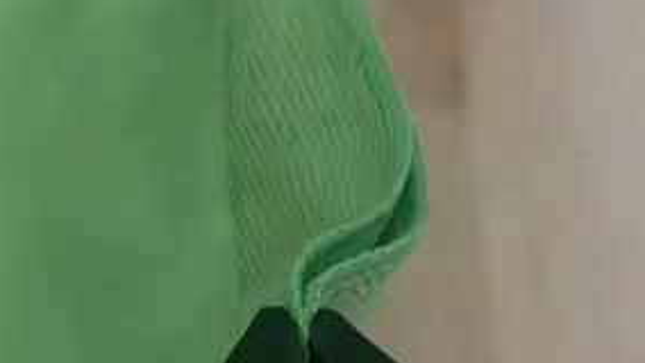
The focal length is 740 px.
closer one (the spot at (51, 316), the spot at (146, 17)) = spot at (51, 316)
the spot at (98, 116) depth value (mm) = 205
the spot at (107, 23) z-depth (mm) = 220
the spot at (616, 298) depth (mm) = 204
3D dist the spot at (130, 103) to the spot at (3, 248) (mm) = 54
